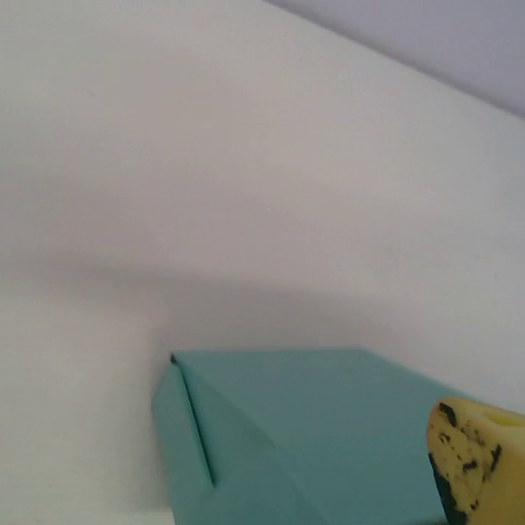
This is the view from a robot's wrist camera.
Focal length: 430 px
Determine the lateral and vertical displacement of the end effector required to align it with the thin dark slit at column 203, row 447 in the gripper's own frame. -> left: 0.1 inches, then down: 3.6 inches
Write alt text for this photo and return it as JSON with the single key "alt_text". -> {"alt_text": "A teal folded object against a pale surface, with a yellow, black-marked tip at the lower right."}
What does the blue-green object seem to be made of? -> It looks like folded paper or thin card.
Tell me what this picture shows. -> A blue-green object with creases and a narrow dark gap sits against a plain off-white surface, and a yellow piece with black patches pokes in from the right edge.
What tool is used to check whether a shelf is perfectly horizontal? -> A spirit level
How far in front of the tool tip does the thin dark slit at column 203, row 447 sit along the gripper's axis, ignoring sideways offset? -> about 2.8 inches
